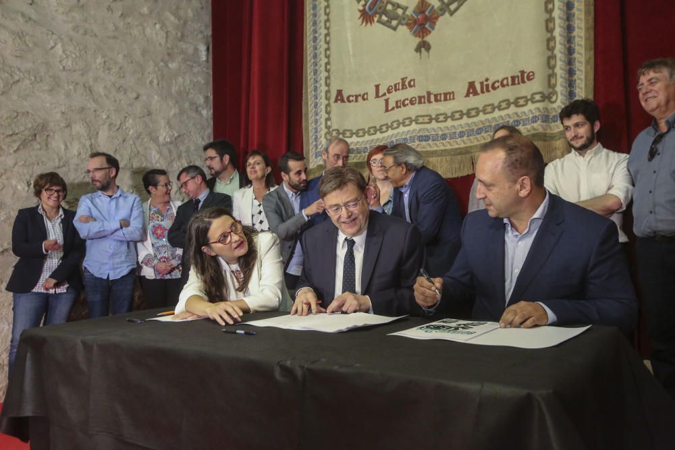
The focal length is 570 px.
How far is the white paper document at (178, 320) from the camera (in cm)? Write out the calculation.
Opposite edges: (147, 318), (202, 318)
Real size: about 19.6 cm
Size in pixels = 202 - 147 = 55 px
Depth = focal length * real size / size in pixels = 570 * 19.6 / 55 = 203.1 cm
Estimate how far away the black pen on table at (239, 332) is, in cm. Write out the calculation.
Opposite edges: (221, 330), (256, 333)
Real size: about 10.1 cm
Size in pixels = sqrt((256 - 221)^2 + (333 - 330)^2) = 35 px
Depth = focal length * real size / size in pixels = 570 * 10.1 / 35 = 164.5 cm
